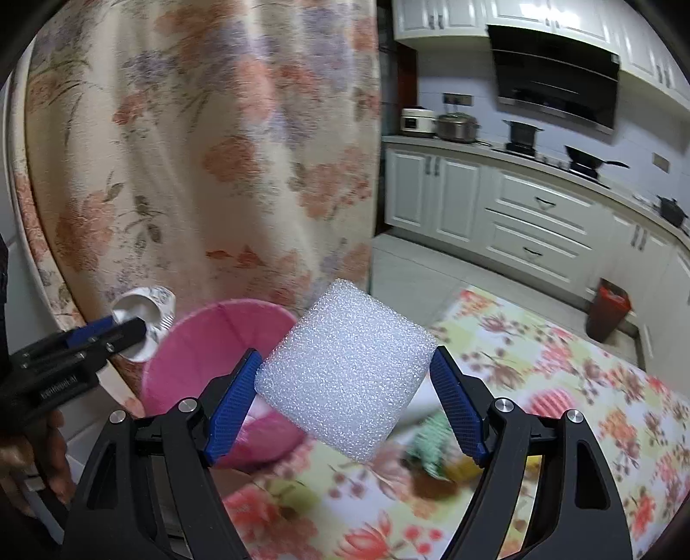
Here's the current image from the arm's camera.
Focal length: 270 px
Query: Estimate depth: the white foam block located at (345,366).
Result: The camera is 11 centimetres from the white foam block located at (345,366).
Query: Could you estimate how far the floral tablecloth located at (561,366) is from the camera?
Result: That's 32 centimetres.
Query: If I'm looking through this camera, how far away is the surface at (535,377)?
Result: I'd estimate 31 centimetres.
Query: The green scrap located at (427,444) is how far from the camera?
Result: Around 24 centimetres.
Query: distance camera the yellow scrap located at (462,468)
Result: That's 19 centimetres.
